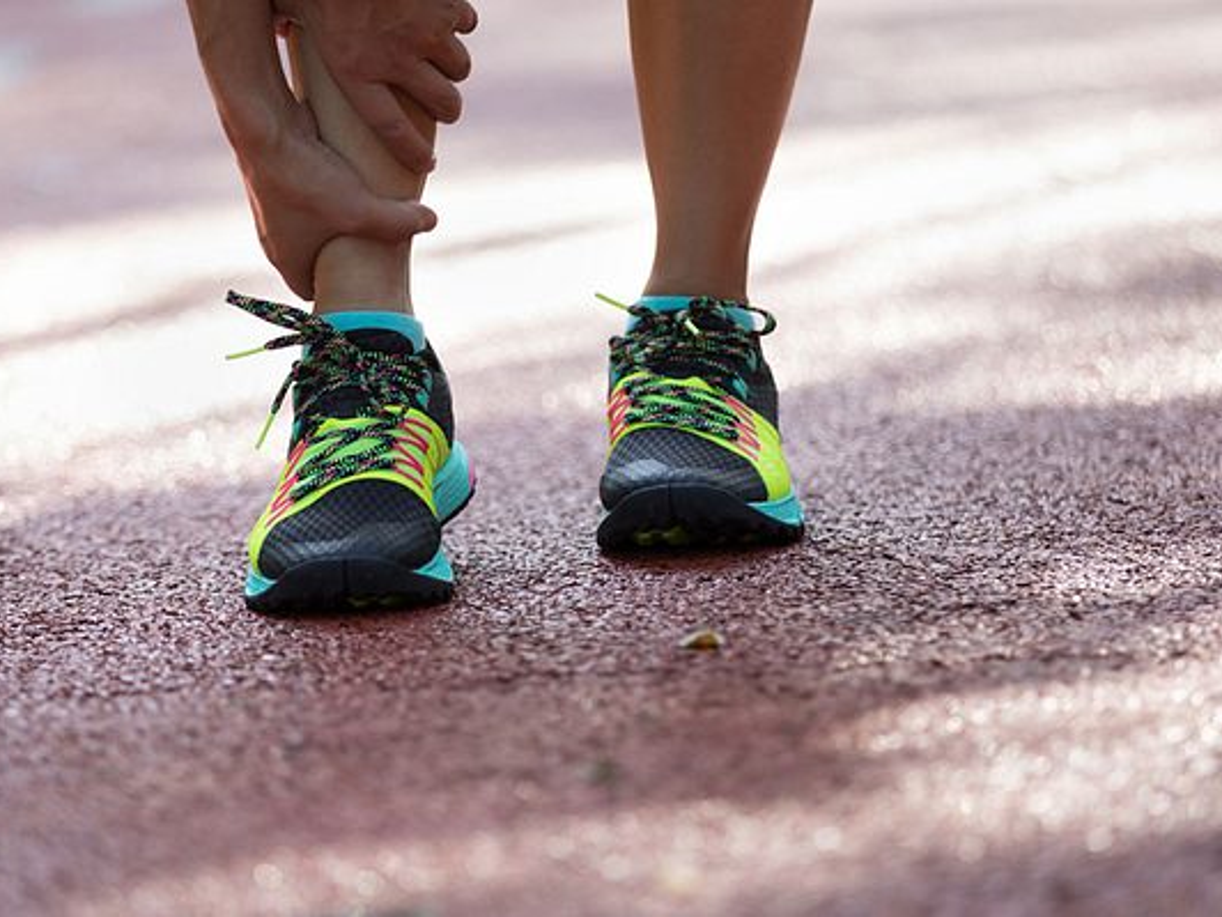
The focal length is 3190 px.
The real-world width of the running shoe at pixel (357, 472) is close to 0.1 meters.
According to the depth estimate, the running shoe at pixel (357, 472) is 1.6 meters from the camera.
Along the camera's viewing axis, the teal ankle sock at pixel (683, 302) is 1.7 meters out.
